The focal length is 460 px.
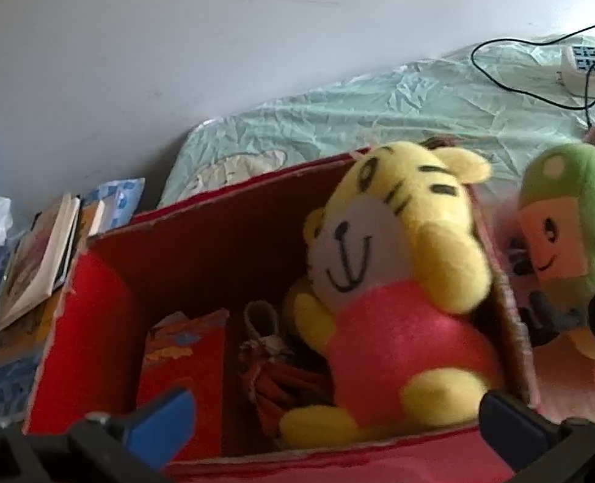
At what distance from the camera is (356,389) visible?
0.715 feet

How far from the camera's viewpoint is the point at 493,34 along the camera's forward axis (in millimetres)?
577

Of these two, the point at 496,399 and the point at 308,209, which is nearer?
the point at 496,399

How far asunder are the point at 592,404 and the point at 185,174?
552 millimetres

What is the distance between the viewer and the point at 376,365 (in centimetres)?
20.7

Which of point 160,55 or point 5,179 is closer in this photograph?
point 160,55

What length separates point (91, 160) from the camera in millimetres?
756

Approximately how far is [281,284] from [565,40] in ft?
1.820

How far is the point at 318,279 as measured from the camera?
0.260 meters

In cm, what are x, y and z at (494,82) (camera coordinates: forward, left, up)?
(52.2, -24.7, 21.1)

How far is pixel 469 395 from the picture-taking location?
0.518 ft

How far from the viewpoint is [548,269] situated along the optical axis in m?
0.233

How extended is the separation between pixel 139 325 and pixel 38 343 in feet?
0.735

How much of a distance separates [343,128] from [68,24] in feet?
1.491

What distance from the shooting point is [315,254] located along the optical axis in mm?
262

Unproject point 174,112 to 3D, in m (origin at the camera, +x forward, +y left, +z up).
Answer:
(0.697, 0.200, 0.209)

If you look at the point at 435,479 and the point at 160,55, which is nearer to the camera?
the point at 435,479

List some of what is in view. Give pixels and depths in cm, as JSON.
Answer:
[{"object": "open red box", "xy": [327, 479], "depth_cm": 19.0}]
